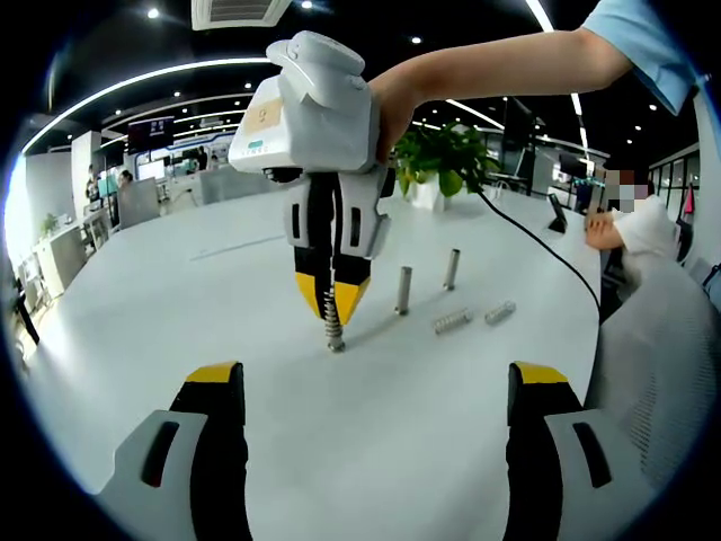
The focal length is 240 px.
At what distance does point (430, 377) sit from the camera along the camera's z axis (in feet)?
0.634

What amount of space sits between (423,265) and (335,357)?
23.5 cm

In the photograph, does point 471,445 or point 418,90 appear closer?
point 471,445

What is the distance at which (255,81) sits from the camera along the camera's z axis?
11.766 ft

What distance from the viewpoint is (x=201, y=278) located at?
12.88 inches

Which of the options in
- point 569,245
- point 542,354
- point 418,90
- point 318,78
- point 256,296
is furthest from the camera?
point 569,245

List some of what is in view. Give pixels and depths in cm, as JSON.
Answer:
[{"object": "spring", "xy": [332, 317], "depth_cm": 20.2}]

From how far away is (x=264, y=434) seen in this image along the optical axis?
13.3 cm

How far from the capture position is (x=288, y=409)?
15.7 cm

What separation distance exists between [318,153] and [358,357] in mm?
183

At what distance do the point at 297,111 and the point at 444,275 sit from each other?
1.072 ft

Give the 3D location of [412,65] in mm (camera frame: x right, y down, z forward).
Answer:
(33, -153, 136)

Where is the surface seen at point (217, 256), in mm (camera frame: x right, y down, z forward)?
(-303, -14, 406)

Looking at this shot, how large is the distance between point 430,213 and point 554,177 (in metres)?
5.766

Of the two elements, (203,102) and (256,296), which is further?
(203,102)

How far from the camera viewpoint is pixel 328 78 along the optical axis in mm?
80

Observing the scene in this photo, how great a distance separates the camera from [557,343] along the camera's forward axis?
0.213 meters

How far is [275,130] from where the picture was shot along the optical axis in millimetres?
85
